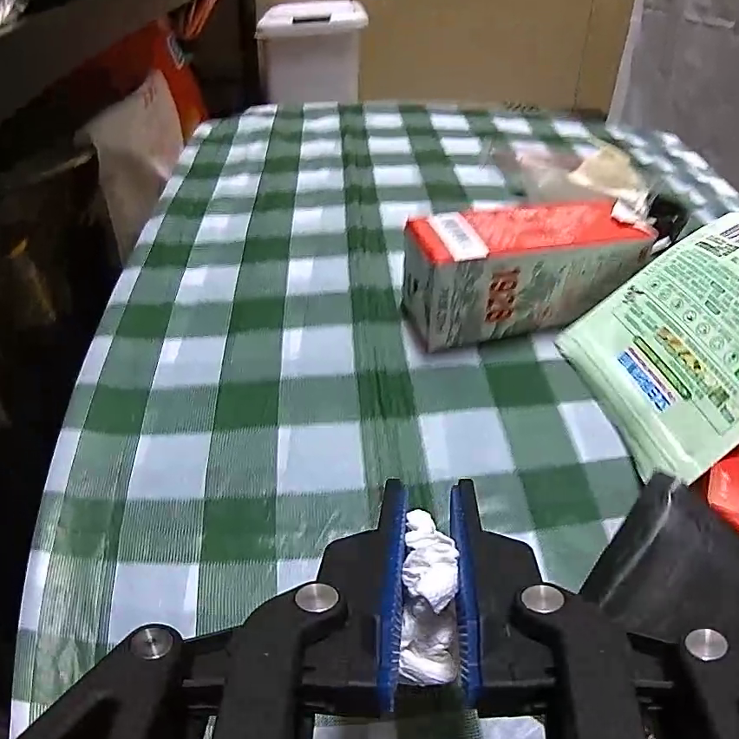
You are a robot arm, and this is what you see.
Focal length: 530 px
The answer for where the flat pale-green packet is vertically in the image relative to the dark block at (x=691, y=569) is up.
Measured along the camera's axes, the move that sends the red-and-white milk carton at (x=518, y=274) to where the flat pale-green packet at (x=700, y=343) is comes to 7.5 cm to the right, 3.0 cm down and 2.3 cm back.
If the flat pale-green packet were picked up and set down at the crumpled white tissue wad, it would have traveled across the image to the left.
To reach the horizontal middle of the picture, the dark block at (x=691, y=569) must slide left.
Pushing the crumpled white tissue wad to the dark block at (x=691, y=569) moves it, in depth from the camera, farther
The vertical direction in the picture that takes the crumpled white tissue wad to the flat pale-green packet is up.
